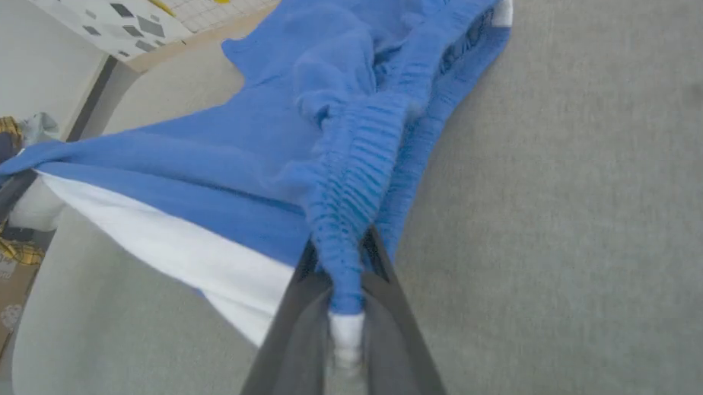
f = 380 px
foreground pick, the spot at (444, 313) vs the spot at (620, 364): spot at (620, 364)
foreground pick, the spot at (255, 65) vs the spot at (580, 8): spot at (580, 8)
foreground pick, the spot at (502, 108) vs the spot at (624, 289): spot at (624, 289)
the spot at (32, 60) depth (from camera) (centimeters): 155.9
